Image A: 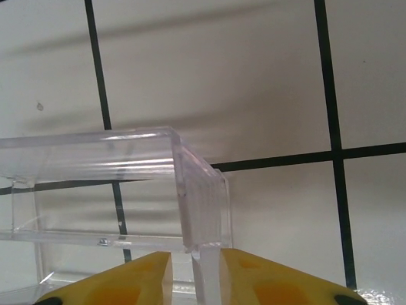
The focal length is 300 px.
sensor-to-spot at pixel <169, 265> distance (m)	0.085
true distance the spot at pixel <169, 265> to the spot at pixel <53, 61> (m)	0.119
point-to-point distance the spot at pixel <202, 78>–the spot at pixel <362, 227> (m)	0.090
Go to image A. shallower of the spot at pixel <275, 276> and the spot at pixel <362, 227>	spot at pixel <275, 276>
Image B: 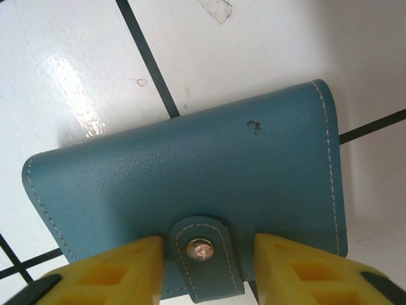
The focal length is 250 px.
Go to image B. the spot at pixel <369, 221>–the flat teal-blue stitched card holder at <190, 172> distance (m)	0.083
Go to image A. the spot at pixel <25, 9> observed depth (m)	0.149
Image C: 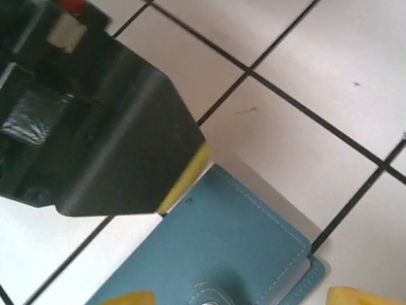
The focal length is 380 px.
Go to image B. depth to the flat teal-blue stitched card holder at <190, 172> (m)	0.081
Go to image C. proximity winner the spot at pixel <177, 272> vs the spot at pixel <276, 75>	spot at pixel <177, 272>
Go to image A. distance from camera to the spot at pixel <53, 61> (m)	0.148
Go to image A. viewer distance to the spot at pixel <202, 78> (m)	0.132
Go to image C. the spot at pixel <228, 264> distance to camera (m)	0.182
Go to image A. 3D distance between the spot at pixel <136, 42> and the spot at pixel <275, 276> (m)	0.113
